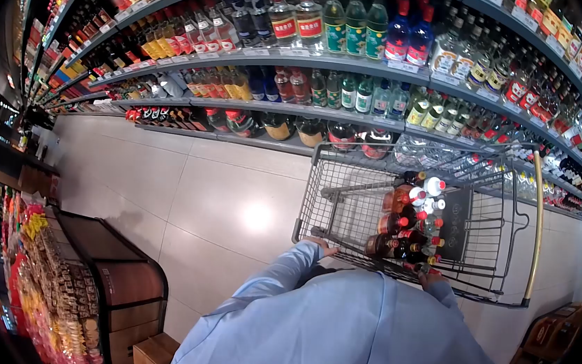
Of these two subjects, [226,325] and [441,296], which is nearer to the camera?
[226,325]

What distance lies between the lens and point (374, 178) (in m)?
0.902

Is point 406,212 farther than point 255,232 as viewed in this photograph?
No

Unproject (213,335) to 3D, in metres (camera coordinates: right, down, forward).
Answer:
(-0.077, 0.157, 0.166)

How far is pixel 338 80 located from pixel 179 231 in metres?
1.496

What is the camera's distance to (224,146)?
1551mm

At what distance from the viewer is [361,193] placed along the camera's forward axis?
3.038 feet

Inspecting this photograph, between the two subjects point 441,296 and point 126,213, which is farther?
point 126,213

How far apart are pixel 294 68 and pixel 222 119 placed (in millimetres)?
693

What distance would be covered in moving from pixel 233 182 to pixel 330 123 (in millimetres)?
786

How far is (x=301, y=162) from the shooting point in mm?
1441

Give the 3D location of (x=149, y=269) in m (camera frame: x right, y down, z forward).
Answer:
(-1.069, 0.681, 1.270)

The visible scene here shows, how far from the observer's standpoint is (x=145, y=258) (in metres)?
1.370

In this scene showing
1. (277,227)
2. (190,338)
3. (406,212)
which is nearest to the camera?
(190,338)

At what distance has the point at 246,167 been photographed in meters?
1.492

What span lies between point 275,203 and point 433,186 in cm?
98.5

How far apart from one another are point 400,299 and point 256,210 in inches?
49.65

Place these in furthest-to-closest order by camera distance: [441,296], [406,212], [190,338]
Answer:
[406,212] → [441,296] → [190,338]

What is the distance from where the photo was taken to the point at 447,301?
1.180 feet

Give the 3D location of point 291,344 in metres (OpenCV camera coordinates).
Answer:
(0.001, 0.161, 0.169)

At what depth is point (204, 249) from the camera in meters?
1.404

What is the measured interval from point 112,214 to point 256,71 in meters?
1.998

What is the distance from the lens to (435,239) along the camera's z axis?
1.929ft
